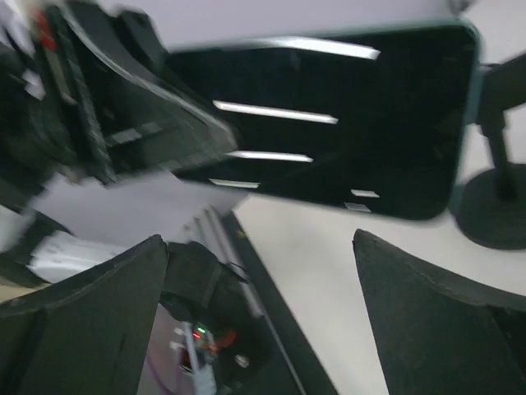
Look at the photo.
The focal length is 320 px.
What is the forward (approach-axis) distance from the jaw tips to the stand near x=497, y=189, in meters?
Around 0.153 m to go.

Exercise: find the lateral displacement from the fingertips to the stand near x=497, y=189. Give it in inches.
Probably 10.3 in to the right.

